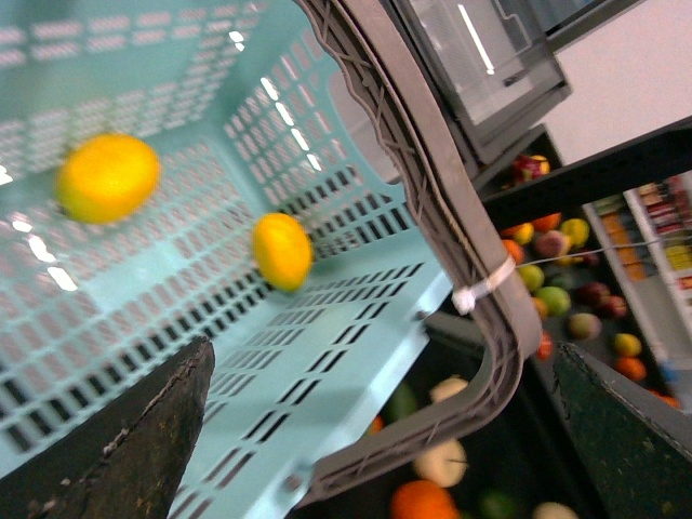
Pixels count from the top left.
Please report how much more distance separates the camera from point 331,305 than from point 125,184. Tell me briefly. Point 331,305 is more remote from the camera than point 125,184 by 5.8 cm.
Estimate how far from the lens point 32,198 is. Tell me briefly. Relative to the camera, point 32,198 sits at a depth of 33.1 cm.
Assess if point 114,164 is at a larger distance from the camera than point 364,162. No.
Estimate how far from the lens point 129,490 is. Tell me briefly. From where the picture was taken, point 129,490 is about 7.0 cm away.
